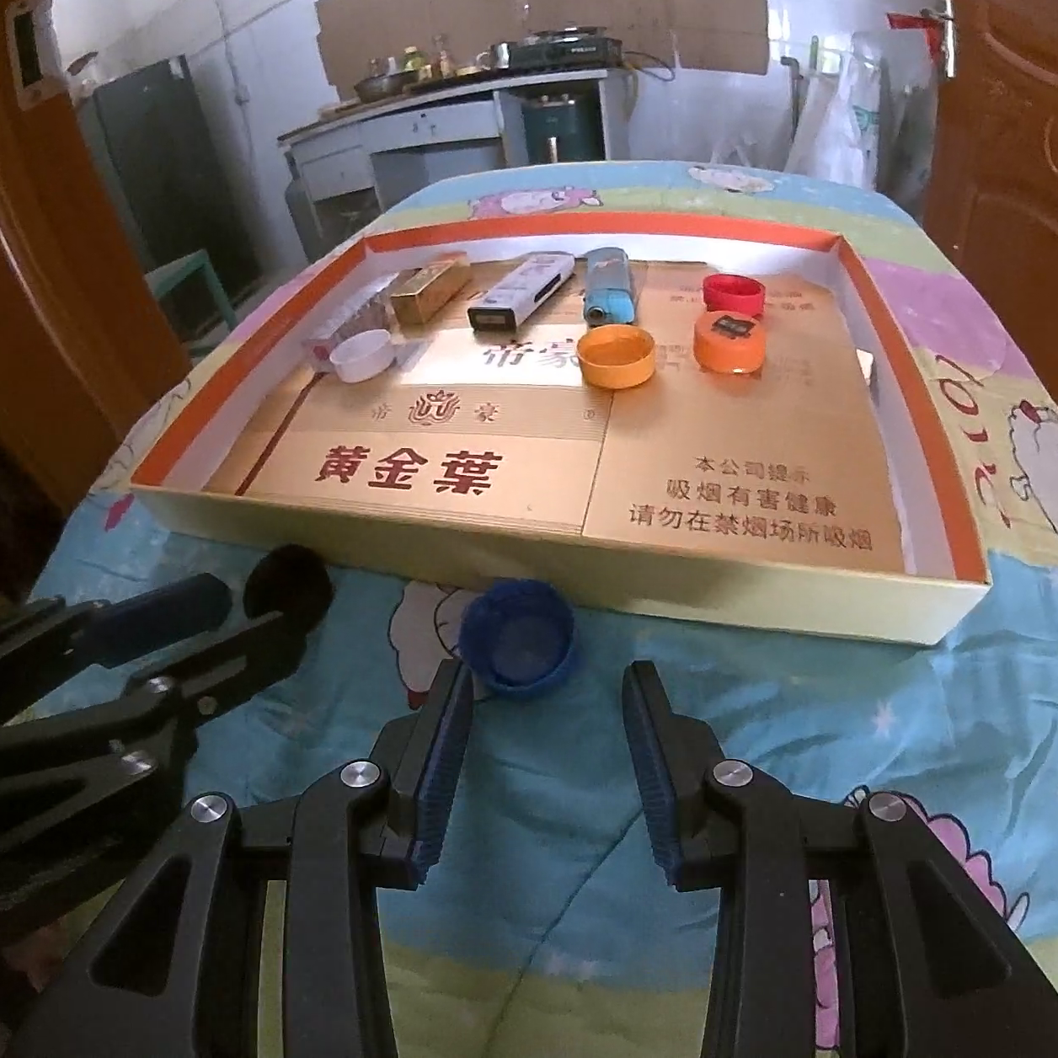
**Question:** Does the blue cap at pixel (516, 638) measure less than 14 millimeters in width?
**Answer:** Nope.

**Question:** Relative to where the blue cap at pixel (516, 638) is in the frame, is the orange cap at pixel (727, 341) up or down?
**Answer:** Up.

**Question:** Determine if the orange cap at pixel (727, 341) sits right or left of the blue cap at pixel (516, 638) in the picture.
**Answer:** Right.

